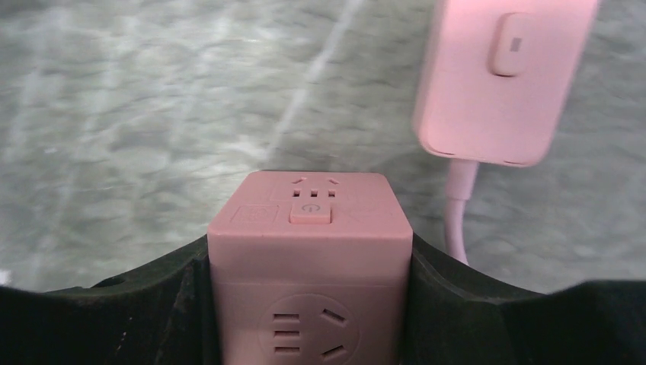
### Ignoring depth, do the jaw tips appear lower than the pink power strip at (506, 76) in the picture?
yes

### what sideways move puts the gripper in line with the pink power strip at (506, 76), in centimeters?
6.2 to the right

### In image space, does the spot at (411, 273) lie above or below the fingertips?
below

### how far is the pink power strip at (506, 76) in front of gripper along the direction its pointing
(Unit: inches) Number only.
0.4

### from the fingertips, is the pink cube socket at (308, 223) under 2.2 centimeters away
no

